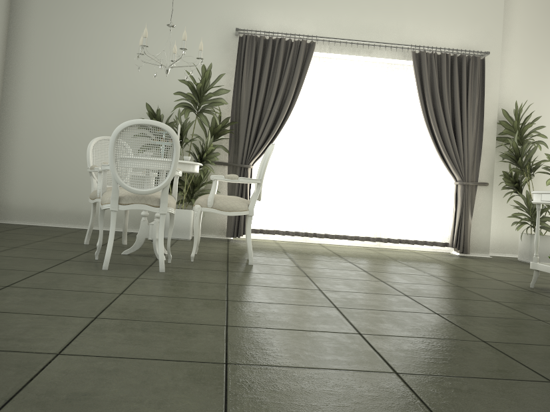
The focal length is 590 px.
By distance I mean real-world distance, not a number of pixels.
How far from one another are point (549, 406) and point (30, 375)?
164cm

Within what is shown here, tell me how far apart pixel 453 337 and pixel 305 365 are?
98 cm

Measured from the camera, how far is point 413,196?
7.67 meters

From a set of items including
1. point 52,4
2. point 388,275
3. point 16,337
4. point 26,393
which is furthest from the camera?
point 52,4

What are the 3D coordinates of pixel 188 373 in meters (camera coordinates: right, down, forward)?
(-0.29, 0.55, 1.98)

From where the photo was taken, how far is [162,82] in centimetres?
742

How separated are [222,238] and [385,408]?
19.0 ft

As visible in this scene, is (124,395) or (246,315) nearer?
(124,395)

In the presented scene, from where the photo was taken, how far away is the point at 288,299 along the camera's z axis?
11.5 ft

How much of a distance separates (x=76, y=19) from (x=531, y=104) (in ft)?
20.4

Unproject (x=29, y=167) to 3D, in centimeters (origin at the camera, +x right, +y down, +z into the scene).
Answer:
(-307, -48, 732)

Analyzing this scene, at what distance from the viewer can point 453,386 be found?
6.79ft

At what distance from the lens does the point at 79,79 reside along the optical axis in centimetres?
734

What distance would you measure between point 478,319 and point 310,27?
17.0 feet

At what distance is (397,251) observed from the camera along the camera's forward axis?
301 inches

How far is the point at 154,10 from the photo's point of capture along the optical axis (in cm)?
738

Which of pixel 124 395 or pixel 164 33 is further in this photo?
pixel 164 33

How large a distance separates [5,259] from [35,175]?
339cm

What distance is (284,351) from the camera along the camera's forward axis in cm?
234

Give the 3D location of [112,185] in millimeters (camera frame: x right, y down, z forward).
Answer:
(-1131, -145, 4090)

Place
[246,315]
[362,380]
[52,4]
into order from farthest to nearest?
[52,4] → [246,315] → [362,380]

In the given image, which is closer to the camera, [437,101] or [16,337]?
[16,337]

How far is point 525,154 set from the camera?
290 inches
